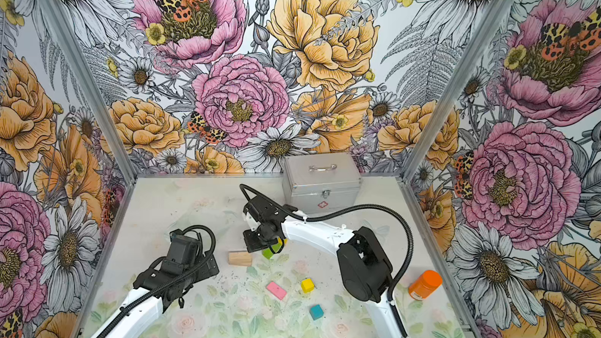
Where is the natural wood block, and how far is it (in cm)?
(234, 258), 94.9 cm
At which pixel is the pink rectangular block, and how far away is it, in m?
(280, 293), 0.905 m
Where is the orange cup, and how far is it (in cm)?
(424, 285), 83.1 cm
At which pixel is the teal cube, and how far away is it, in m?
(315, 311), 0.876 m
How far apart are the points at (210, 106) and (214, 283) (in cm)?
61.2
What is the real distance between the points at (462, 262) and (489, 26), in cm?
70.4
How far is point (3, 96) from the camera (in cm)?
64.2
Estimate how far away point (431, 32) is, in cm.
85.4
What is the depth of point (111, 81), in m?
0.956
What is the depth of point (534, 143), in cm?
70.5
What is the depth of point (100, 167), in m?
1.045
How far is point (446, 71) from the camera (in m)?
0.936
